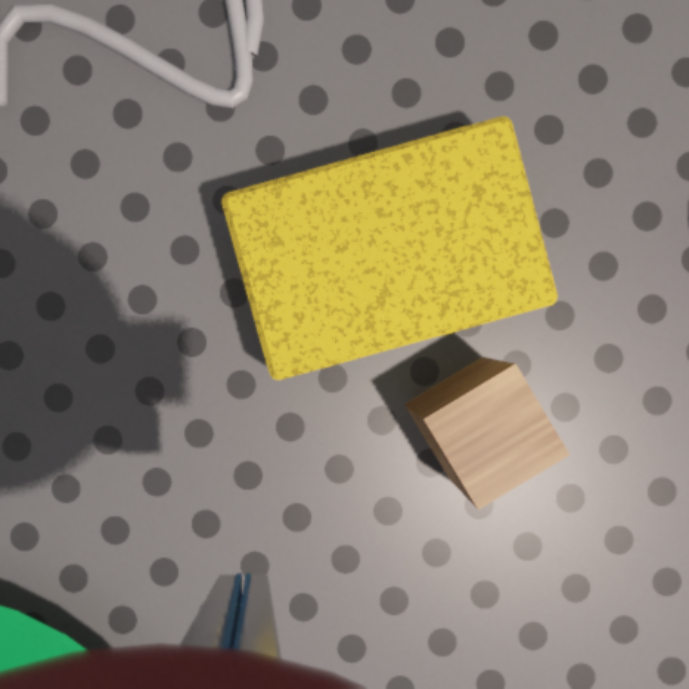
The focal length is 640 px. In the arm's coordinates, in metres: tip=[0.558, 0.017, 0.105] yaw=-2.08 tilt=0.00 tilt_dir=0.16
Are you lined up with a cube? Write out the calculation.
Cube: at (487, 430)
Spot straight below the gripper: (261, 491)
Offset right in the picture: about 0.071 m
Offset up in the picture: about 0.028 m
Picture right, in the arm's axes = (cos(yaw), sin(yaw)) = (cos(-2.08), sin(-2.08)) = (-0.487, -0.873)
Picture up, in the arm's axes = (-sin(yaw), cos(yaw)) = (0.873, -0.487)
Move = offset right * picture right + offset up * picture up = 0.071 * (-0.487, -0.873) + 0.028 * (0.873, -0.487) = (-0.010, -0.076) m
Target = tip + move = (0.558, 0.017) + (-0.010, -0.076) = (0.548, -0.059) m
Length of the move = sqrt((-0.010)^2 + (-0.076)^2) = 0.077 m
Lined up (within 0.02 m)? 0.077 >= 0.02, so no
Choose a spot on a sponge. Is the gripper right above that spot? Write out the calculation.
Sponge: at (390, 248)
Spot straight below the gripper: (261, 491)
Offset right in the picture: about 0.042 m
Offset up in the picture: about 0.085 m
Picture right, in the arm's axes = (cos(yaw), sin(yaw)) = (cos(-2.08), sin(-2.08)) = (-0.487, -0.873)
Picture up, in the arm's axes = (-sin(yaw), cos(yaw)) = (0.873, -0.487)
Move = offset right * picture right + offset up * picture up = 0.042 * (-0.487, -0.873) + 0.085 * (0.873, -0.487) = (0.054, -0.078) m
Target = tip + move = (0.558, 0.017) + (0.054, -0.078) = (0.612, -0.061) m
Length of the move = sqrt(0.054^2 + (-0.078)^2) = 0.095 m
Lined up (within 0.02 m)? 0.095 >= 0.02, so no
